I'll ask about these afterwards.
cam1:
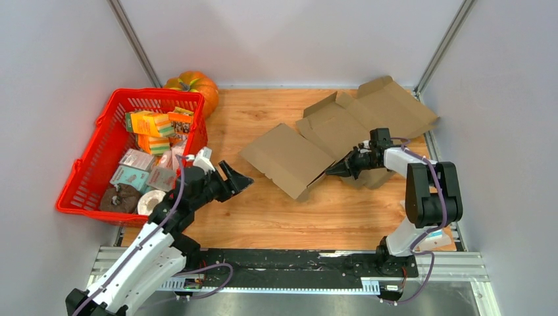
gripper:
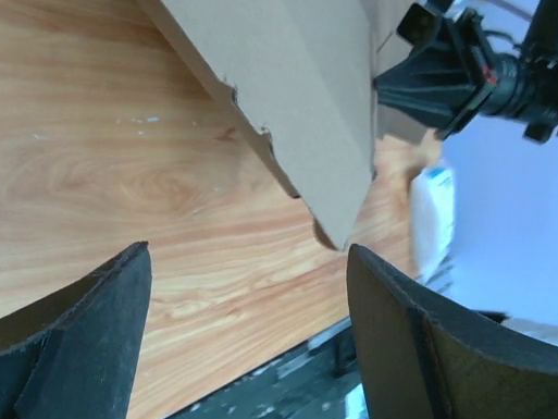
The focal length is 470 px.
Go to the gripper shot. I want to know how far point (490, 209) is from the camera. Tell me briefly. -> 80.6 cm from the camera.
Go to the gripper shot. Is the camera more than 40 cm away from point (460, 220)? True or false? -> true
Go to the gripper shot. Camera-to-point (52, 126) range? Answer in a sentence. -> The depth is 25.2 cm.
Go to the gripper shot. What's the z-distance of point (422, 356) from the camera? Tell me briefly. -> 8.7 cm from the camera.
